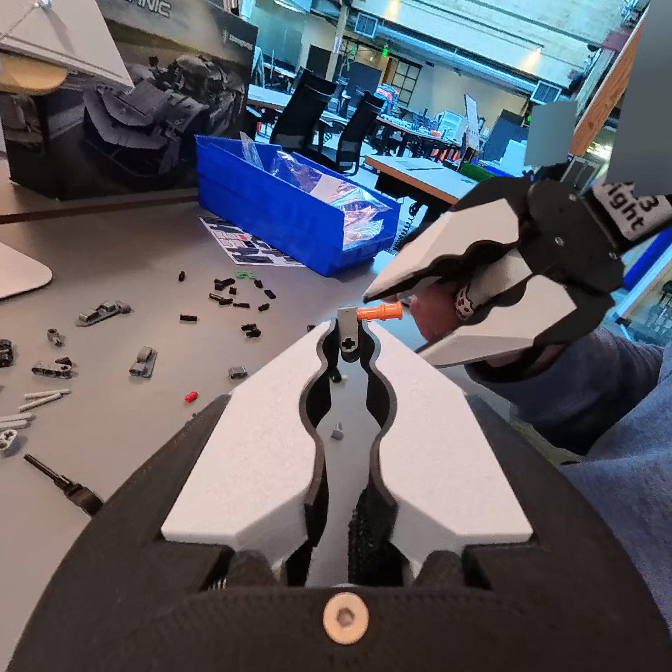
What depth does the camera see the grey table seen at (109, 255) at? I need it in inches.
Roughly 17.1 inches from the viewpoint.
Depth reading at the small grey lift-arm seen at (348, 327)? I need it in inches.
The depth is 5.5 inches.
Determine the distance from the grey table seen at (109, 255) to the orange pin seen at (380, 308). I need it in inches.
approx 15.9 inches
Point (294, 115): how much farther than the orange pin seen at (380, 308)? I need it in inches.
Point (294, 115) sits 87.4 inches further back.
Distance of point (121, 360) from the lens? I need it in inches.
That's 12.2 inches.
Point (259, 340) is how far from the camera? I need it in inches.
The camera is 15.3 inches from point (259, 340).
